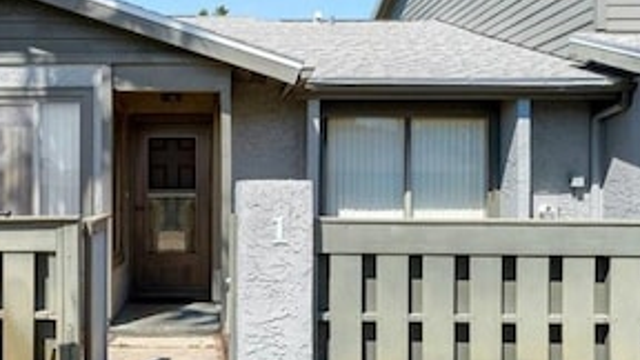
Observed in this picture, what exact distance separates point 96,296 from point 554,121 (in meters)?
6.82

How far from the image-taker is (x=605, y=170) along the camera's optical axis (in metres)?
9.78

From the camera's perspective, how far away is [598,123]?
9.84 metres

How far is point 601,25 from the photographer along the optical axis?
32.5 feet

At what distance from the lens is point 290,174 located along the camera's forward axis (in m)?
8.99

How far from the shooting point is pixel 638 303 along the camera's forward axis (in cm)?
513

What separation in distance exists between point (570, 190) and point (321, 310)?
6039 mm

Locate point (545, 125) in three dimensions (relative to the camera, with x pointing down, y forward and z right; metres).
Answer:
(-0.73, 9.81, 2.80)

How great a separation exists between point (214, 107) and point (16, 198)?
2910mm

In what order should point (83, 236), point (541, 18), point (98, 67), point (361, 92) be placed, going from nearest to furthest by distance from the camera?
point (83, 236) → point (98, 67) → point (361, 92) → point (541, 18)

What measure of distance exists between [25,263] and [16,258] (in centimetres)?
7

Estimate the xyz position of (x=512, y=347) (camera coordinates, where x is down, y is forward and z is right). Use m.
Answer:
(1.07, 5.07, 1.19)

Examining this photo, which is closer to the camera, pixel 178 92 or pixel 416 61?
pixel 178 92

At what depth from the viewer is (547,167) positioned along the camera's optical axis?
9.85 meters

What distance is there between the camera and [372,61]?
31.5ft

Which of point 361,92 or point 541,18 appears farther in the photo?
point 541,18

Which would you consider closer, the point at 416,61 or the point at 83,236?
the point at 83,236

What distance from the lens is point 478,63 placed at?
9.81 metres

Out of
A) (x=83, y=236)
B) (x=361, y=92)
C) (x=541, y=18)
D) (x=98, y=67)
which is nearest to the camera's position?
(x=83, y=236)

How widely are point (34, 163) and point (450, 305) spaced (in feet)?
15.6

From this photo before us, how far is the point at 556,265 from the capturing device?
5.10m

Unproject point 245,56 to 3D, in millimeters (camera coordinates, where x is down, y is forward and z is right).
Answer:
(-1324, 7510, -807)

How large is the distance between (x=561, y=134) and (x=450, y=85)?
184cm
